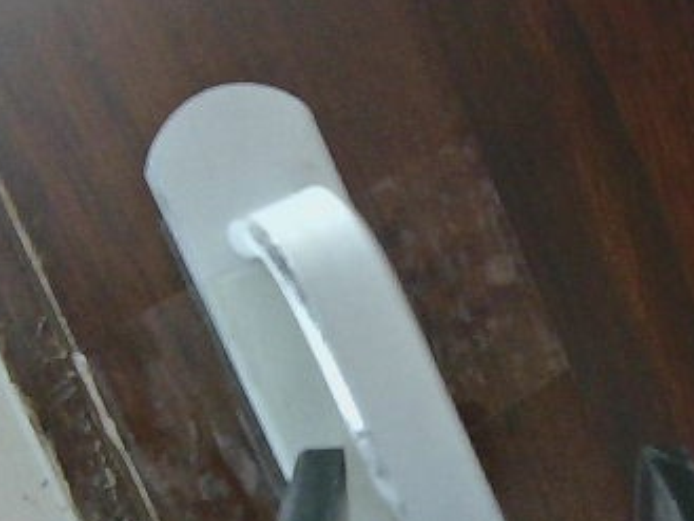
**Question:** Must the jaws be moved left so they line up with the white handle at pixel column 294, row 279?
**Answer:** Yes

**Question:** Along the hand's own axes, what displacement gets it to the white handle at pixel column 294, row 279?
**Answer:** Left: 3.4 cm, up: 2.9 cm, forward: 1.6 cm

